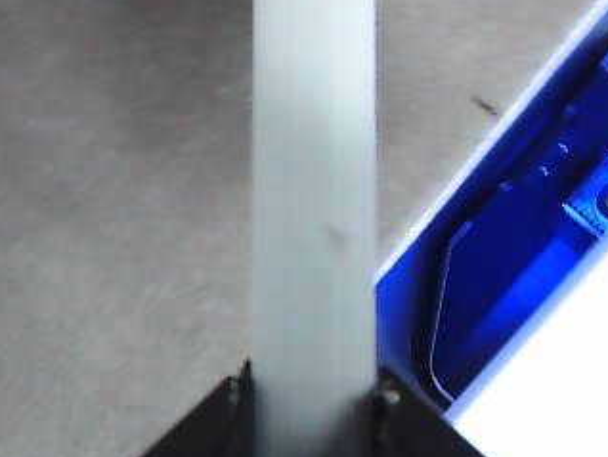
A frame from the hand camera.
The image puts the point at (270, 387) at a depth of 11.8 cm.
The image puts the grey handle at (316, 148) at a depth of 11.6 cm.
The image puts the point at (314, 253) at a depth of 11.7 cm.
The image puts the point at (4, 96) at a depth of 28.7 cm.
The image puts the point at (161, 327) at a depth of 28.6 cm.
